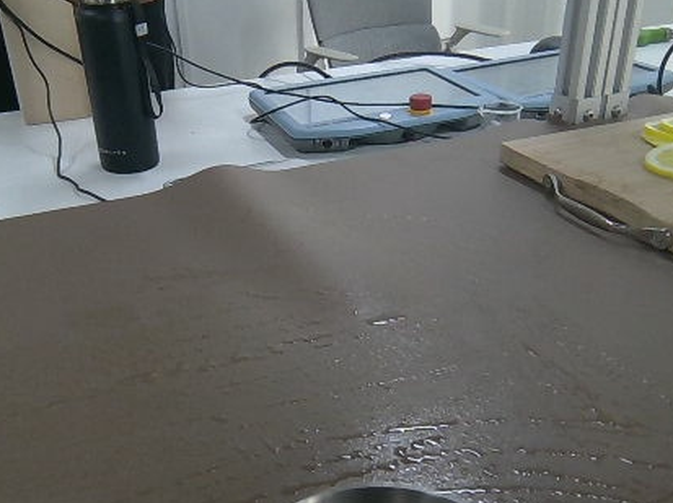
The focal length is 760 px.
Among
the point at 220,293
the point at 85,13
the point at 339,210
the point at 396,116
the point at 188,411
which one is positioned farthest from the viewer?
the point at 396,116

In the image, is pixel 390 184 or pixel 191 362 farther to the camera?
pixel 390 184

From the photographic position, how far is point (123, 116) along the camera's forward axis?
880mm

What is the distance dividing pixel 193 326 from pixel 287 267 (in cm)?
8.0

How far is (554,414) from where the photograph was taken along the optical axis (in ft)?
1.094

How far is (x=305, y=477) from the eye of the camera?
299mm

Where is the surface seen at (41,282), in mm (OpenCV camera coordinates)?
(-176, 18, 448)

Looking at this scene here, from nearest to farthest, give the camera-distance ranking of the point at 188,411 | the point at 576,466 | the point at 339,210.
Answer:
the point at 576,466, the point at 188,411, the point at 339,210

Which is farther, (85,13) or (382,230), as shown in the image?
(85,13)

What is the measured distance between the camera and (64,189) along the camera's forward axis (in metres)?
0.860

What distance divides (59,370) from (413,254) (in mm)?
219

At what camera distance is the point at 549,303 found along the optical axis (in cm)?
41.9

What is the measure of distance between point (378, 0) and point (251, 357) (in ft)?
6.611

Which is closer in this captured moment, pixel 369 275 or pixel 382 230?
pixel 369 275

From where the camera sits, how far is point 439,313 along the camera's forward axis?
0.411 metres

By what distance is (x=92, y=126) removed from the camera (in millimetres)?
1073

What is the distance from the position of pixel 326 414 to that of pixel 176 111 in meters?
0.871

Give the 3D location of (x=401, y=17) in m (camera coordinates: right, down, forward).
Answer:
(0.190, -0.685, 2.285)

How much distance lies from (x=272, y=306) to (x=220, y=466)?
12.9 centimetres

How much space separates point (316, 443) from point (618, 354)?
6.35 inches

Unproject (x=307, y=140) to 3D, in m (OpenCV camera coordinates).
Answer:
(-0.036, -0.136, 0.947)

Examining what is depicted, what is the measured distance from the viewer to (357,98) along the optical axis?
1.055 metres

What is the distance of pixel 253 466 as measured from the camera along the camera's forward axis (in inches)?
11.99
